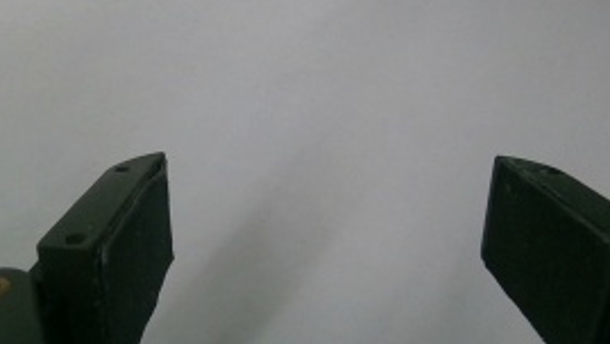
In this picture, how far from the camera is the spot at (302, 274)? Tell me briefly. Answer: It's about 6.0 in away.
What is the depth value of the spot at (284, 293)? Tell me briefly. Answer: The depth is 5.9 in.
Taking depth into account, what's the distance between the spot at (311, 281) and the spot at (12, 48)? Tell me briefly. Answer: It comes to 5.0 in.
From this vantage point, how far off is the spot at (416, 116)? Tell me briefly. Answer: Looks like 7.0 in.
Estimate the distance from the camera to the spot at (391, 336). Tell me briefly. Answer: The camera is 5.9 in from the spot at (391, 336).
